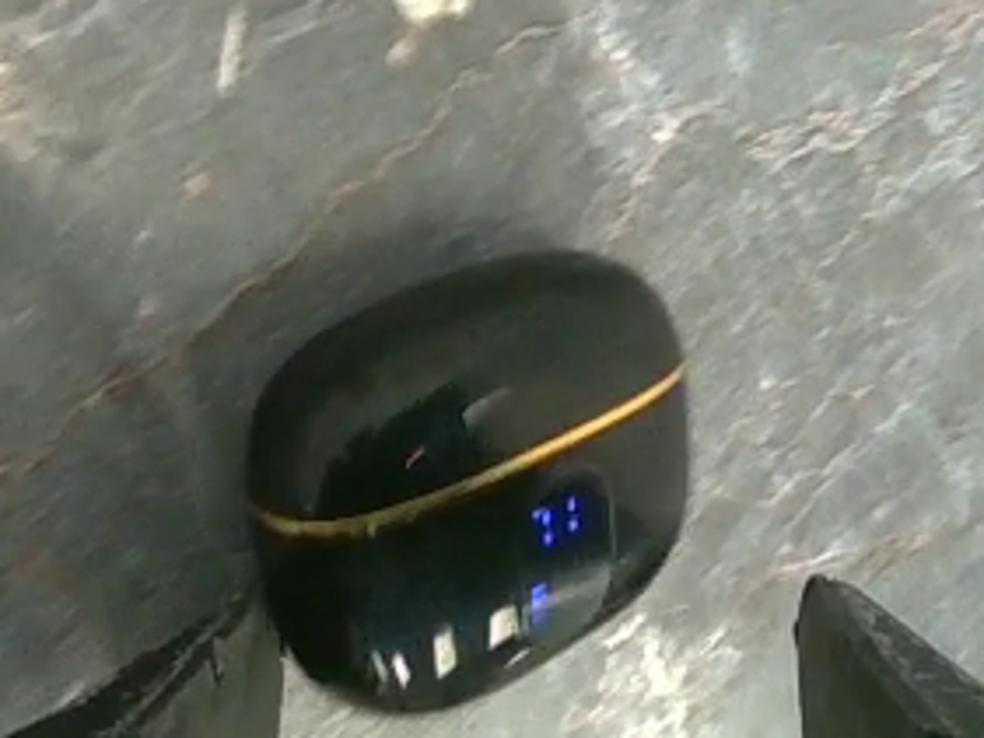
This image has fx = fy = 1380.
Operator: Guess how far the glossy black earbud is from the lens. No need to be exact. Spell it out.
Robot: thirteen centimetres
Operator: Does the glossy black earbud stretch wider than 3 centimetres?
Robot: yes
